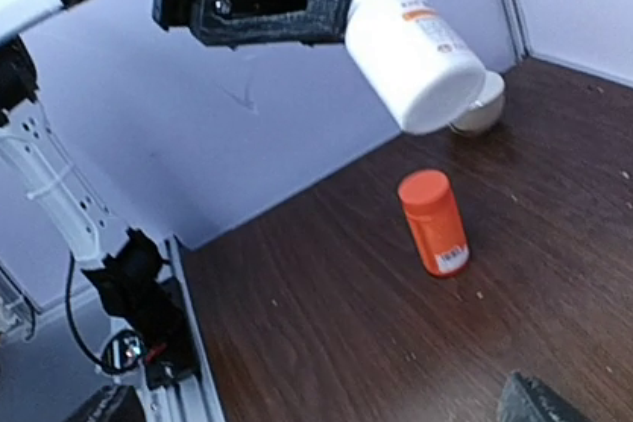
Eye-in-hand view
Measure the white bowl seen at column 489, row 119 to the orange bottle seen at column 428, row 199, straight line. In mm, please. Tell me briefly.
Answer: Roughly 275 millimeters.
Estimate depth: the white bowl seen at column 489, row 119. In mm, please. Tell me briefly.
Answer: Depth: 706 millimeters.
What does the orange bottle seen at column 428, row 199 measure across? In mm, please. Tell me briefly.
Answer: About 49 millimeters across.
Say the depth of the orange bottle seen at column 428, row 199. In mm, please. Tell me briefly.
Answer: Roughly 487 millimeters.
